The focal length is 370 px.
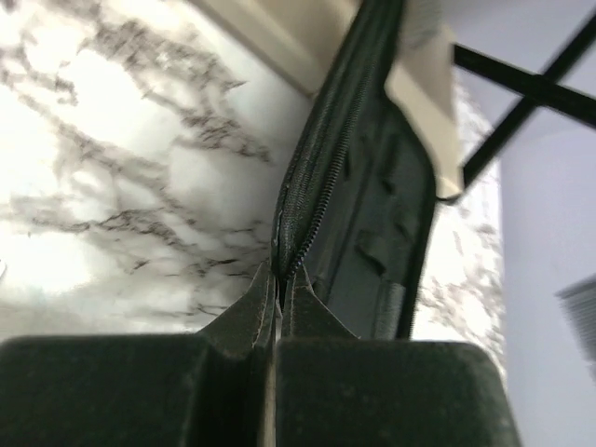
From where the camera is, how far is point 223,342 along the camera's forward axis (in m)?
0.074

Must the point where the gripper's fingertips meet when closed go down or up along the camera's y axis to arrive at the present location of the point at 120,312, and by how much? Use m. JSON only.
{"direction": "down", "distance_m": 0.021}

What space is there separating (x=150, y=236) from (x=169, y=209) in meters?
0.017

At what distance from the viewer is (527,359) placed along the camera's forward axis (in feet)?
1.991

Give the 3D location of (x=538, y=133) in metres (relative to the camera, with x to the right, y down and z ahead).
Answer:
(0.460, -0.182, 0.697)

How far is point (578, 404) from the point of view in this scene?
0.548m

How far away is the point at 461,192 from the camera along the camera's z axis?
0.441m

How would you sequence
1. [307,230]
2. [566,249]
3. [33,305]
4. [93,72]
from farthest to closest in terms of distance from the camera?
[566,249] > [93,72] > [33,305] > [307,230]

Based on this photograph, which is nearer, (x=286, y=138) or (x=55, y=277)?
(x=55, y=277)

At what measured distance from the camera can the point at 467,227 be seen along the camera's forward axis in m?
0.538

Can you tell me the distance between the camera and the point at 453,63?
47.8 centimetres

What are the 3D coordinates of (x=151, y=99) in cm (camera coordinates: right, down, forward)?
(-7.9, -6.8, 19.2)

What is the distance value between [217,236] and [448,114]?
351 mm

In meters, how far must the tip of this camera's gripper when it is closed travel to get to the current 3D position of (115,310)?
0.083

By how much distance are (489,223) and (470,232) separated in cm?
10.6

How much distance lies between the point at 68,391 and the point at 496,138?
49.2 cm

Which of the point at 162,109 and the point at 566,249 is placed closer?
the point at 162,109

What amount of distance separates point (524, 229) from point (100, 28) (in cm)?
72.3

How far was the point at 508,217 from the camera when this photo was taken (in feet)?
2.288

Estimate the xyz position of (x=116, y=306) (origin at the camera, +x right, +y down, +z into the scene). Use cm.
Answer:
(-8.5, 3.7, 16.8)

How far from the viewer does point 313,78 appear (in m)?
0.267

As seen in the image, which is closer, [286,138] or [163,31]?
[163,31]

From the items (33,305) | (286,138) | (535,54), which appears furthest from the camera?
(535,54)

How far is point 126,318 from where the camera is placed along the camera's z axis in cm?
17.0

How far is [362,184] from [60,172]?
18.7cm

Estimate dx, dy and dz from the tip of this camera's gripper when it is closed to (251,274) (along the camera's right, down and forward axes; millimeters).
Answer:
(-24, 10, 80)

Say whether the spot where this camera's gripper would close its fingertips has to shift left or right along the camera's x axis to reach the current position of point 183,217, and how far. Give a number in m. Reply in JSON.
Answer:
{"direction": "left", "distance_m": 0.057}
